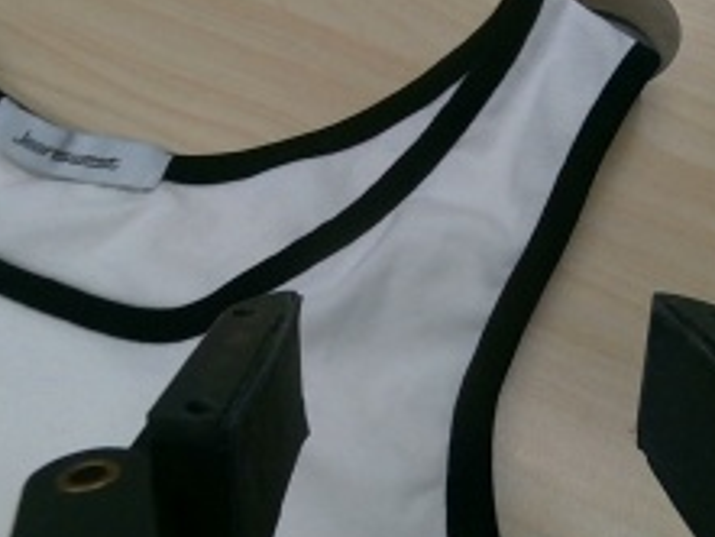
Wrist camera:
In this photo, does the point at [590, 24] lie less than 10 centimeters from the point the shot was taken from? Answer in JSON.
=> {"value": false}
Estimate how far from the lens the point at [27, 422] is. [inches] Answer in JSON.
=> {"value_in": 7.1}
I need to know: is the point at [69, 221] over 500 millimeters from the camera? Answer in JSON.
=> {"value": false}
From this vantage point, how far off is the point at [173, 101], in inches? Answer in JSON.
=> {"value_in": 8.7}
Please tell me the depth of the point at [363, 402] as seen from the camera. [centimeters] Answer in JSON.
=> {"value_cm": 17.6}
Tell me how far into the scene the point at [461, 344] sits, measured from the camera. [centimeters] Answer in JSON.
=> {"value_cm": 18.0}
